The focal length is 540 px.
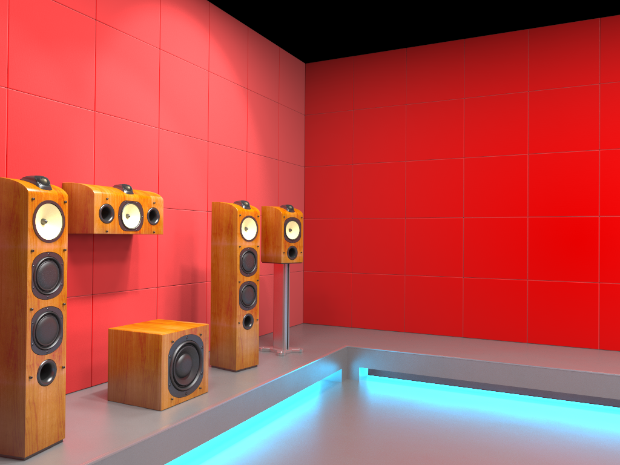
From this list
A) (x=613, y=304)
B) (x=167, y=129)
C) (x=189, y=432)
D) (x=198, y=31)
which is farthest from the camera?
(x=613, y=304)

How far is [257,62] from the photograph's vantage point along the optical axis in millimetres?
4406

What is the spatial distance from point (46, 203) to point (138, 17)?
1.67 metres

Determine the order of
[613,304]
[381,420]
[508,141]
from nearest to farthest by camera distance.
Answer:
[381,420], [613,304], [508,141]

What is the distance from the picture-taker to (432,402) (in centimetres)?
350

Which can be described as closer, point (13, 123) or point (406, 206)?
point (13, 123)

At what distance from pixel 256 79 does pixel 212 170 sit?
0.99 m

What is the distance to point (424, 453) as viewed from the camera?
2672 millimetres

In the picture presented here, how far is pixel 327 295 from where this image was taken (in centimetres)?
503

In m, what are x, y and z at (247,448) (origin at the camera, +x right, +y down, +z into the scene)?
(-0.32, 1.09, 2.71)

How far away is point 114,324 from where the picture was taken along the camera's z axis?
3057mm

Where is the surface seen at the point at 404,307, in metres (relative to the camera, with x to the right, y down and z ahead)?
(0.83, 0.65, 4.70)

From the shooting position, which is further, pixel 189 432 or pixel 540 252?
pixel 540 252

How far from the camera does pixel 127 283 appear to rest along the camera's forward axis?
124 inches

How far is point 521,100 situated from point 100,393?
368 cm

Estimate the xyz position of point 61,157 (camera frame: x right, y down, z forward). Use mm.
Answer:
(-1268, -385, 2739)

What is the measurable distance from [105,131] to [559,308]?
3472mm

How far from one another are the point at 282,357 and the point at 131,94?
1.95 meters

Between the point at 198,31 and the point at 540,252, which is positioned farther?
the point at 540,252

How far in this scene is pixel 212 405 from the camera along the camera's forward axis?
8.55ft

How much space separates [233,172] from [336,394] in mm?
1797

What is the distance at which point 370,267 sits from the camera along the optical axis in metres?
4.85

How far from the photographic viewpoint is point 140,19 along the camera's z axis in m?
3.23
